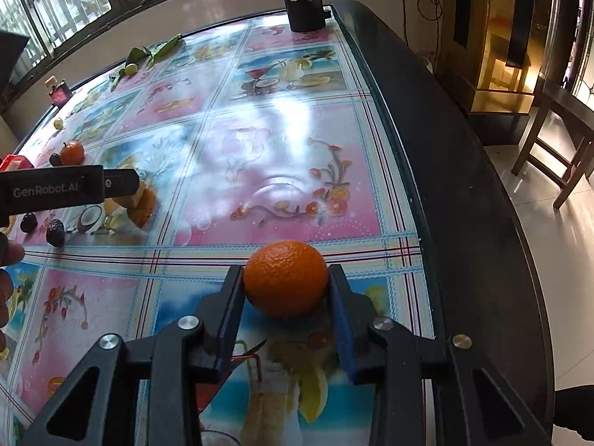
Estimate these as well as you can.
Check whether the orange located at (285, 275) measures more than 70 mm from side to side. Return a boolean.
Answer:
false
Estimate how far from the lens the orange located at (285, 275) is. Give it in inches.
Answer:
Estimated at 3.9 in.
